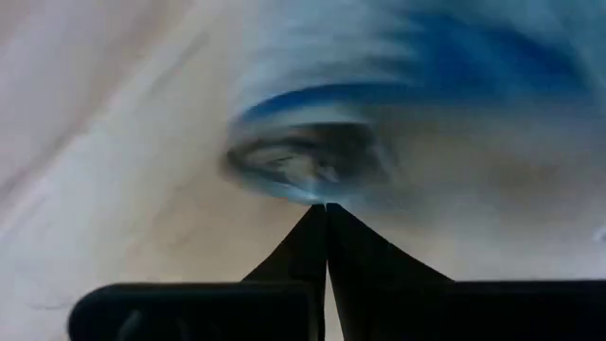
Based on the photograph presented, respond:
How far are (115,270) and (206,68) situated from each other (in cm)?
8.7

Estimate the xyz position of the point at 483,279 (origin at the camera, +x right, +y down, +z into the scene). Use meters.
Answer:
(0.072, 0.045, 0.122)

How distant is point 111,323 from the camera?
35 millimetres

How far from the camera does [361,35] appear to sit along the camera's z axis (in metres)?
0.12

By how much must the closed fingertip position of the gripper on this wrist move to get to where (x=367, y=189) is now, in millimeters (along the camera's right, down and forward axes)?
(15, -10, 10)

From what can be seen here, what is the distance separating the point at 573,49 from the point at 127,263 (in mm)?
194

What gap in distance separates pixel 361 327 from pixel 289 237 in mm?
27

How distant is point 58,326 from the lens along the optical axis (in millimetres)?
121

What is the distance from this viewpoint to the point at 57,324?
0.12 meters

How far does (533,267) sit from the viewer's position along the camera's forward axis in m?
0.12

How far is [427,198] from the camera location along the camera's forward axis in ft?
0.40

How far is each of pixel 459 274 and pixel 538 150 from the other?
58mm

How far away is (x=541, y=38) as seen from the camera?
0.391 ft

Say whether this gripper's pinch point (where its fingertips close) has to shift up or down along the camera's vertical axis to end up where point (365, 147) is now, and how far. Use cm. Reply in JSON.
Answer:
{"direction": "up", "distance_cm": 2.6}

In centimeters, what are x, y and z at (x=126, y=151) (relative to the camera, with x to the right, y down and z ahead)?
(-6.8, -0.6, 11.9)

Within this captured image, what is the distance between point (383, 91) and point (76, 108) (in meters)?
0.12

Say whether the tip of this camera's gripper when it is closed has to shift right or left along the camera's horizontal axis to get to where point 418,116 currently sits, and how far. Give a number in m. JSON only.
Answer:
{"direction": "right", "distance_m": 0.035}

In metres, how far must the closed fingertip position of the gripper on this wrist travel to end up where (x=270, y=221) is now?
0.03

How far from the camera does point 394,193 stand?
11.9 cm

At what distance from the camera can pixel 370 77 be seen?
0.12m

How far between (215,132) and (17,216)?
0.279 feet

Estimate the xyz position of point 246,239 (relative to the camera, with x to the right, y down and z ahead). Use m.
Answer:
(-0.021, 0.028, 0.120)
